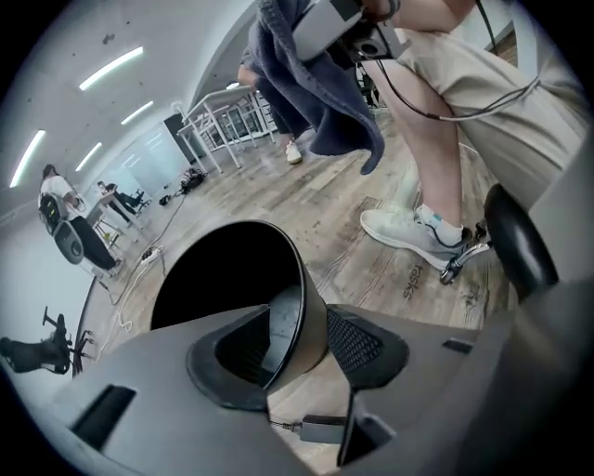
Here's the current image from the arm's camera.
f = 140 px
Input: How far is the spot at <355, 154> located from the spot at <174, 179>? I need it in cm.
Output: ~512.2 centimeters
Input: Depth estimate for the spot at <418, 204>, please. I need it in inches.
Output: 16.6 inches or so.
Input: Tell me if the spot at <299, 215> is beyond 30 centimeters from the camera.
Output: yes
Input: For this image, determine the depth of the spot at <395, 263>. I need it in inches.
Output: Somewhere near 12.8 inches.
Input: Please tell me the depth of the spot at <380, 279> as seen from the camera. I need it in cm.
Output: About 31.5 centimeters.
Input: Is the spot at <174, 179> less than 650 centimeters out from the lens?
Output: yes
